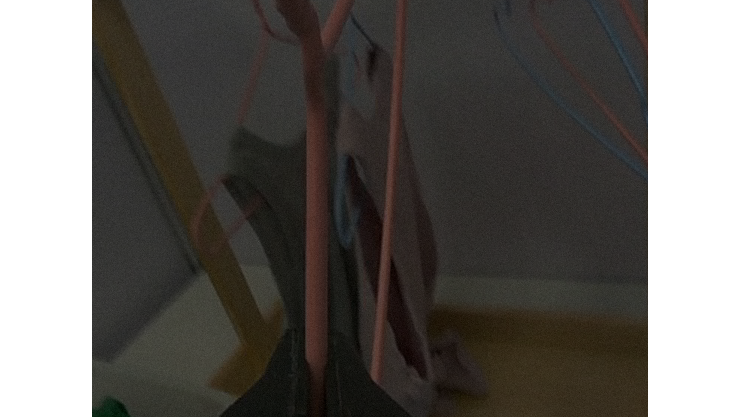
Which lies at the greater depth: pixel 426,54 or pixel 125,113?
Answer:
Pixel 125,113
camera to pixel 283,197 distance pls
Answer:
Around 54 cm
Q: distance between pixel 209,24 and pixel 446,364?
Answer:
Around 60 cm
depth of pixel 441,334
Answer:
Around 81 cm
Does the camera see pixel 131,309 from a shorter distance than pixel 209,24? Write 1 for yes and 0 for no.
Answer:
0
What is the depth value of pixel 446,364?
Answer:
Around 71 cm
